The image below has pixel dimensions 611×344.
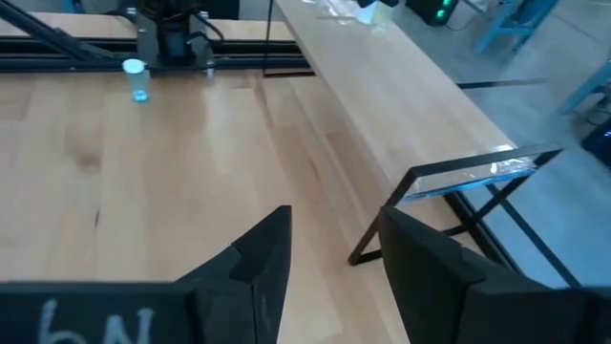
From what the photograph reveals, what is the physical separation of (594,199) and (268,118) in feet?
7.954

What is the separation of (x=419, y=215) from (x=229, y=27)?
55.7 cm

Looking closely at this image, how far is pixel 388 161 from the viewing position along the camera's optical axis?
1.001 ft

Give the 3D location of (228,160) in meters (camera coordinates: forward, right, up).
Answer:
(0.453, -0.113, 0.013)

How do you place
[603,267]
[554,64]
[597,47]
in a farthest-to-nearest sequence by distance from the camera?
[597,47] > [554,64] > [603,267]

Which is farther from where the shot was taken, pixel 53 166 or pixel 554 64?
pixel 554 64

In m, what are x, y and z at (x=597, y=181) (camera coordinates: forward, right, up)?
(2.100, 2.018, -0.087)

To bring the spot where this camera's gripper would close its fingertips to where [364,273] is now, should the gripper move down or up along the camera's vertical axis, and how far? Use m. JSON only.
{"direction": "down", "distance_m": 0.113}

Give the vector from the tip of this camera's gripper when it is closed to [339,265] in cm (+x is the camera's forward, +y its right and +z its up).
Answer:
(27.5, 3.2, -10.2)

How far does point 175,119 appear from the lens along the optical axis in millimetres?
481

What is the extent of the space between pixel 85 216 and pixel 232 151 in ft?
0.659

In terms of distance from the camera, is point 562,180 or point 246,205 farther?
point 562,180

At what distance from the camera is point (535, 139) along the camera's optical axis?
224.9cm

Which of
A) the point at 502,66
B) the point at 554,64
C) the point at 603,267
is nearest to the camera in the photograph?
the point at 603,267

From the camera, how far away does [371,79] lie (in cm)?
39.9

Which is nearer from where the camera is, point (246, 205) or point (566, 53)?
point (246, 205)

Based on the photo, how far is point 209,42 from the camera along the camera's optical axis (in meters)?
0.588

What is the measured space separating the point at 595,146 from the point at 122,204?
3.088 metres

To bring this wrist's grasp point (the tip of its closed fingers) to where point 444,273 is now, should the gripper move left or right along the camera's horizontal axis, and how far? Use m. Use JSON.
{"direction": "right", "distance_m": 0.019}

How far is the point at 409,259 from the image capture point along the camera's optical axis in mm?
81

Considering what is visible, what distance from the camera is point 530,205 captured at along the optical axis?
5.869 feet

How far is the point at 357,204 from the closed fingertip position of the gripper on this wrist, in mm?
349

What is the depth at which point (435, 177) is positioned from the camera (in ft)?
0.964

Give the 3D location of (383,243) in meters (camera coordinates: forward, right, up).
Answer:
(0.099, 0.025, -0.024)

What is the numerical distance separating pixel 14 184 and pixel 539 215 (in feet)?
7.245

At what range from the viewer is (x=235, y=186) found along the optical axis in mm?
426

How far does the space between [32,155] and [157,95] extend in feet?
0.620
